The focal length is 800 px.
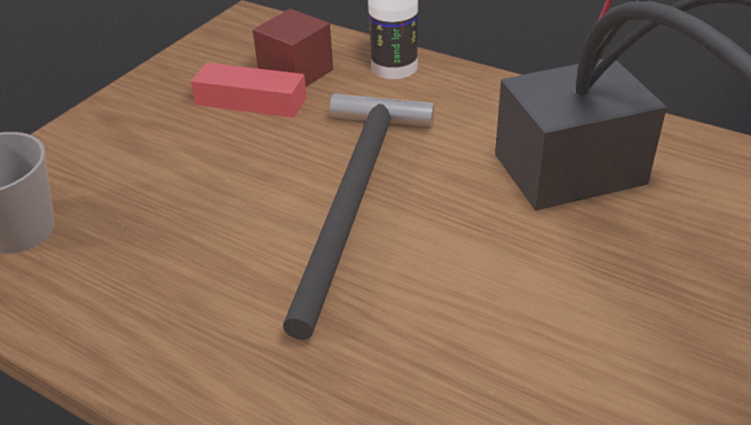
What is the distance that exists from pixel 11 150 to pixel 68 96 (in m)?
1.555

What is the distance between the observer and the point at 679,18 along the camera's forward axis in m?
0.515

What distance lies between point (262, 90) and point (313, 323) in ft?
1.091

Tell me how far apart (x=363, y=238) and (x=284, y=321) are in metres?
0.132

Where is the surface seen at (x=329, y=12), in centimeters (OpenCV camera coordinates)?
(-14.4, -62.9, 252.3)

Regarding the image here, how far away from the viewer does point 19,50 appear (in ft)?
7.872

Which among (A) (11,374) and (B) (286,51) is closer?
(A) (11,374)

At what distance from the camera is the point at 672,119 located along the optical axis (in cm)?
85.7

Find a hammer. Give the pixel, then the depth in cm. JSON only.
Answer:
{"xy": [348, 198], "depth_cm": 73.5}

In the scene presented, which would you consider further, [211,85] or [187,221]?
[211,85]

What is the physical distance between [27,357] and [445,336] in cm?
33.2

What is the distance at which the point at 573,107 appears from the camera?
716mm

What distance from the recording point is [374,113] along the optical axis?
83.9 cm

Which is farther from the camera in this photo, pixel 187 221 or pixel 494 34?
pixel 494 34

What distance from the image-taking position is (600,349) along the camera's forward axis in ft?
2.046

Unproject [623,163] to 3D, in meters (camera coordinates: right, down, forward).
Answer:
(0.230, -0.046, 0.744)

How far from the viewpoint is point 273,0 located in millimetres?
2603

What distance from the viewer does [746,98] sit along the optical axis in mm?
2079
